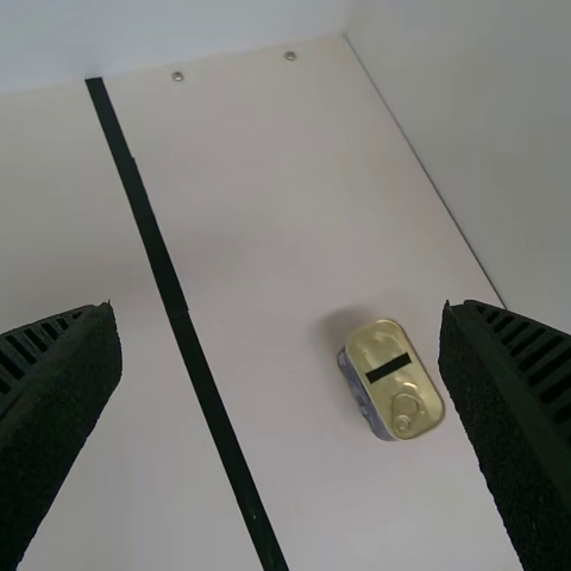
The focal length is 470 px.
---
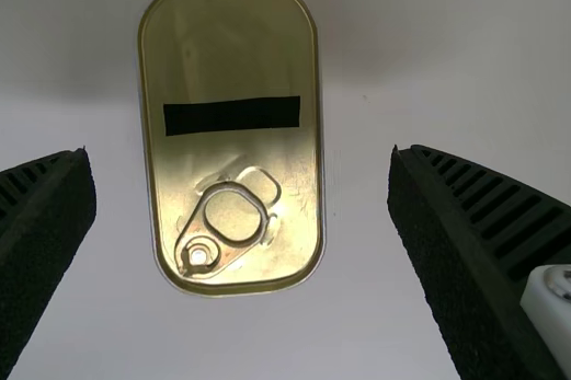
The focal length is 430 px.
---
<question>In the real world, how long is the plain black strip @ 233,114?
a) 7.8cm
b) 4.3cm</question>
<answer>b)</answer>
